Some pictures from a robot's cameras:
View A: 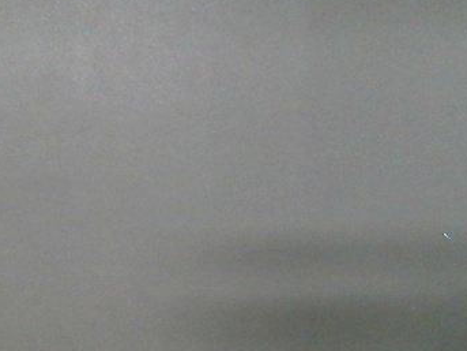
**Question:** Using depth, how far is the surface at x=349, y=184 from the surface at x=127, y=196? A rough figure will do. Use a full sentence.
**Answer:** The segment joining the surface at x=349, y=184 and the surface at x=127, y=196 has a length of 22 centimeters.

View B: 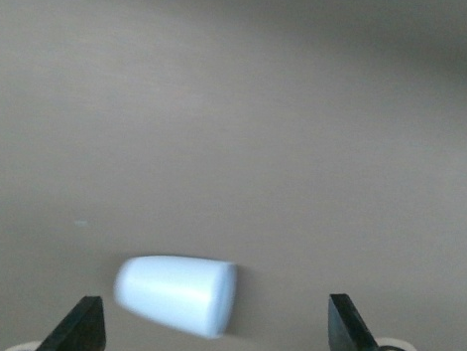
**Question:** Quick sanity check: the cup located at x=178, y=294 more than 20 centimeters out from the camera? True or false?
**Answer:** true

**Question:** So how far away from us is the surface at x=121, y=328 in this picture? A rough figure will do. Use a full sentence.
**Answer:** The z-distance from the camera to the surface at x=121, y=328 is 46 centimeters.

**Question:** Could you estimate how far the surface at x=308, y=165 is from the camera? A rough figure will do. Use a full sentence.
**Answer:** The surface at x=308, y=165 lies at roughly 43 centimeters from the camera.

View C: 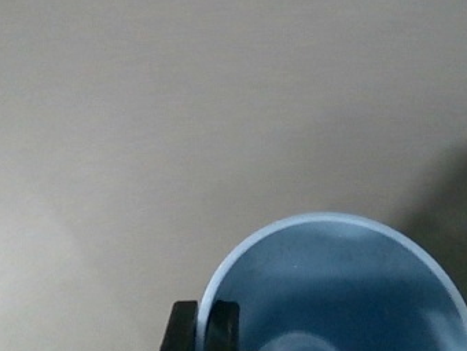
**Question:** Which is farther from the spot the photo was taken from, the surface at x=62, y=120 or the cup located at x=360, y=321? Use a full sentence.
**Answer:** For the surface at x=62, y=120 versus the cup located at x=360, y=321, the deeper object is the surface at x=62, y=120.

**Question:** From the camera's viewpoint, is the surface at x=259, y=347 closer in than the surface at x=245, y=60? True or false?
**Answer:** true

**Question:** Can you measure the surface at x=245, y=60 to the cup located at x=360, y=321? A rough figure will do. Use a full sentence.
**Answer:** The real-world distance between the surface at x=245, y=60 and the cup located at x=360, y=321 is approximately 12 centimeters.

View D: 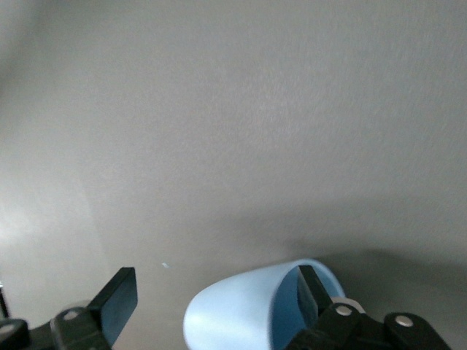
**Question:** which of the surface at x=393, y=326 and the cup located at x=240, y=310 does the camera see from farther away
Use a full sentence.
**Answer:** Of the surface at x=393, y=326 and the cup located at x=240, y=310, the one sitting further away is the cup located at x=240, y=310.

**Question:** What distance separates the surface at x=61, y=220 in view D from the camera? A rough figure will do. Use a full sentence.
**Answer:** The surface at x=61, y=220 in view D lies at roughly 48 centimeters from the camera.

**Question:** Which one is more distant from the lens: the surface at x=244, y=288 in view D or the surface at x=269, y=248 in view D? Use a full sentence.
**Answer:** Of the surface at x=244, y=288 in view D and the surface at x=269, y=248 in view D, the more remote from the camera is the surface at x=269, y=248 in view D.

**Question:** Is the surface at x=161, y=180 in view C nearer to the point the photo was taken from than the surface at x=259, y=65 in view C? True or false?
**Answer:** false

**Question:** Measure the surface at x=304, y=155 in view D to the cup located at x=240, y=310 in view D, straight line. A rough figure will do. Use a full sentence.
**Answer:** As the crow flies, the surface at x=304, y=155 in view D to the cup located at x=240, y=310 in view D is 11 centimeters.

